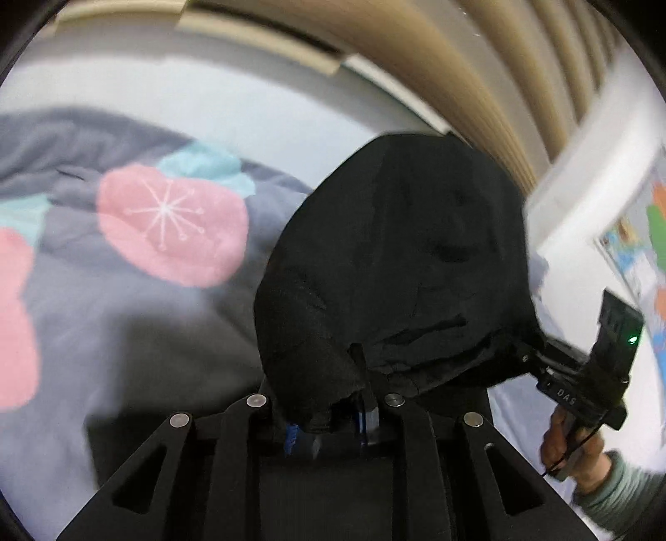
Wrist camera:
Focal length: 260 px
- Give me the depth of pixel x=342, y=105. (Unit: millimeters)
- about 349mm
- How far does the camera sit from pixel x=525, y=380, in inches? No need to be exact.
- about 16in
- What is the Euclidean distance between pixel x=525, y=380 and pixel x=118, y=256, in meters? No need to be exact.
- about 0.75m
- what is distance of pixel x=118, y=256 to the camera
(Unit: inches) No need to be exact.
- about 9in
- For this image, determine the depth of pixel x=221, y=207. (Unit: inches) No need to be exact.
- about 13in
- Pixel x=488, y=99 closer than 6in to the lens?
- no
